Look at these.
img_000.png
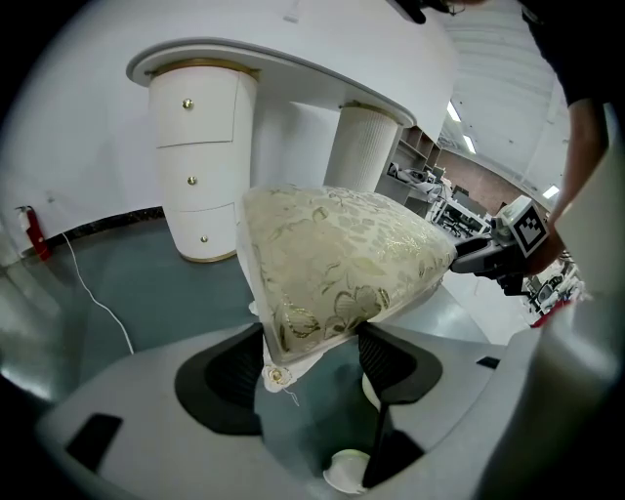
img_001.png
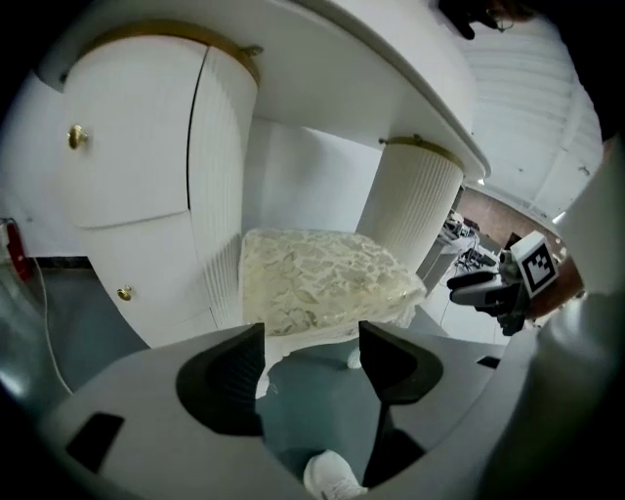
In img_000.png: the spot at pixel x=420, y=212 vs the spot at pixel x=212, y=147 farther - The spot at pixel x=420, y=212.
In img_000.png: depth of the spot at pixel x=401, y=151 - 116 centimetres.
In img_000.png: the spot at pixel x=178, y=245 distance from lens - 49 centimetres.
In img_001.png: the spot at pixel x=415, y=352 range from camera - 5 centimetres.
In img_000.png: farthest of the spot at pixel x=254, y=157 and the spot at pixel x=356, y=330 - The spot at pixel x=254, y=157.
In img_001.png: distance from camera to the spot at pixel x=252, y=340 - 6 centimetres.
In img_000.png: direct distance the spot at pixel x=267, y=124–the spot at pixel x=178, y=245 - 80 centimetres.
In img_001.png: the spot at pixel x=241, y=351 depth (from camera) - 6 centimetres.
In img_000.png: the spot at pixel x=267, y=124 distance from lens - 69 centimetres.
